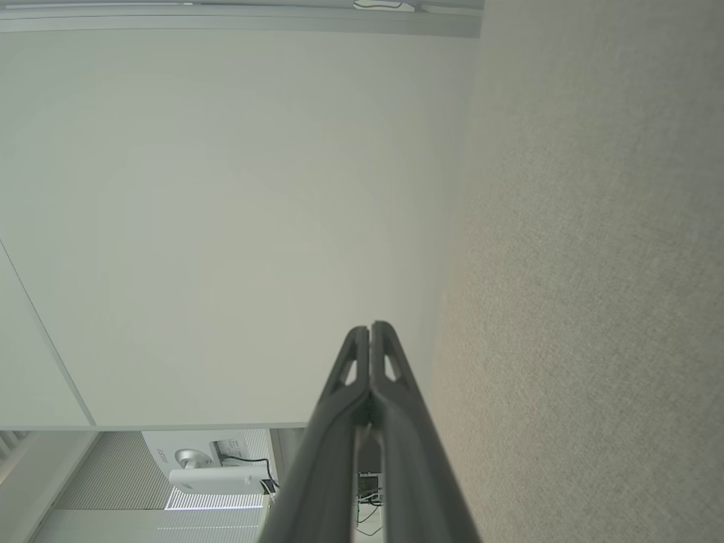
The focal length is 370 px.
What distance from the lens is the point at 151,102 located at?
659 millimetres

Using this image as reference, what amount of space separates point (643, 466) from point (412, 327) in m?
0.75

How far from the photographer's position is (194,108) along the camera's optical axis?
0.67 m

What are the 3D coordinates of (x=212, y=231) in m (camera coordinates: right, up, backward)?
(-0.308, 0.084, -0.772)

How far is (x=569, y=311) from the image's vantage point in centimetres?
20.0

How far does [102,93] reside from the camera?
0.65 m

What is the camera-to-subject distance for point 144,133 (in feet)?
2.24

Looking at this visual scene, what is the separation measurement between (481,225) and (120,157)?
69.2cm

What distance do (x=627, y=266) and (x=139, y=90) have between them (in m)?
0.77

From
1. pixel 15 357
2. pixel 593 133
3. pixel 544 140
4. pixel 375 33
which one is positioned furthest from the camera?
pixel 15 357

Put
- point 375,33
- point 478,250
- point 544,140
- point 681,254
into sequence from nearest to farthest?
1. point 681,254
2. point 544,140
3. point 478,250
4. point 375,33

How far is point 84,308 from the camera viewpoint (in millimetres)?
841

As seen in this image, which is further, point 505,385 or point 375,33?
point 375,33

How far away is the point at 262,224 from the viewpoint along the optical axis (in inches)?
30.29

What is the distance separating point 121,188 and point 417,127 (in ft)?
1.91

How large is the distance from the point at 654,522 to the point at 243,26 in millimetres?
764

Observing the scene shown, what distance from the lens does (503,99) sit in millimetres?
287

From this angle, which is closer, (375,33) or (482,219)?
(482,219)

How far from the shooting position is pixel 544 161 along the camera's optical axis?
22.3cm

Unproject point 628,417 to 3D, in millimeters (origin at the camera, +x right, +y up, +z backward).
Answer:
(118, -65, -162)

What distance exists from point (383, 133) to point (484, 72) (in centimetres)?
36.7

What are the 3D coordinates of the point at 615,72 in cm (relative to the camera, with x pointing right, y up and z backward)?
(11.5, 9.1, -16.4)

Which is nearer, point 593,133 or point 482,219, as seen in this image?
point 593,133
